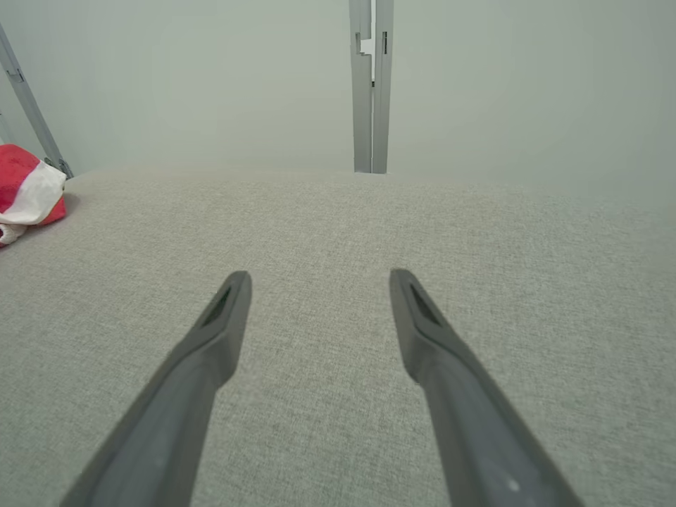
The surface at <298, 313> appears at a camera distance of twenty-four centimetres.
The surface at <108, 324> appears at a camera distance of twenty-four centimetres.
The surface at <403, 422> appears at a camera distance of eighteen centimetres.
